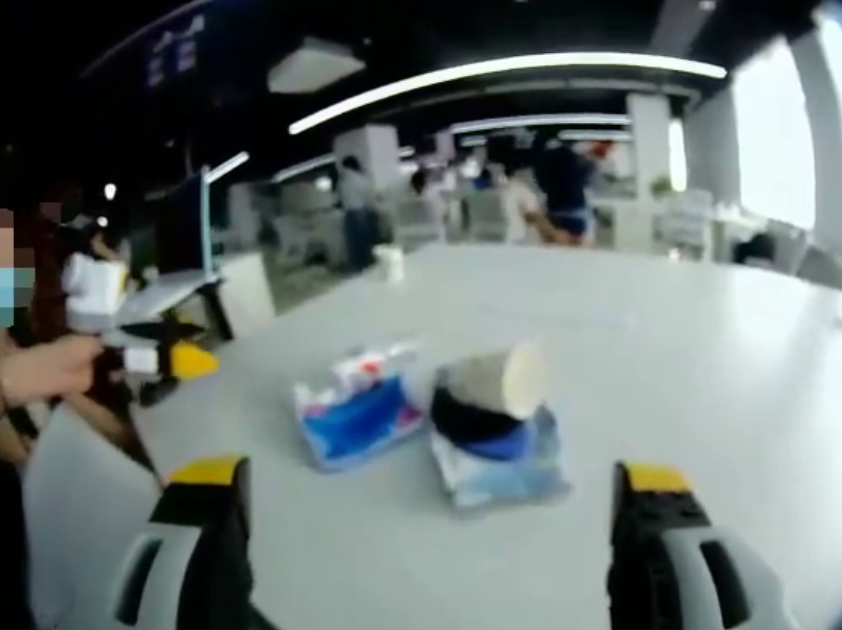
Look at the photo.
Prompt: Suppose the wrist-camera picture is spun 180 degrees. Of the long white strip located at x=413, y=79 or the cup, which ends up closer to the image's top?
Response: the cup

Prompt: Which of the cup or the long white strip sits with a smaller gap to the image's upper border?
Response: the long white strip

Prompt: Does the long white strip fail to be nearer the camera than the cup?
Response: yes

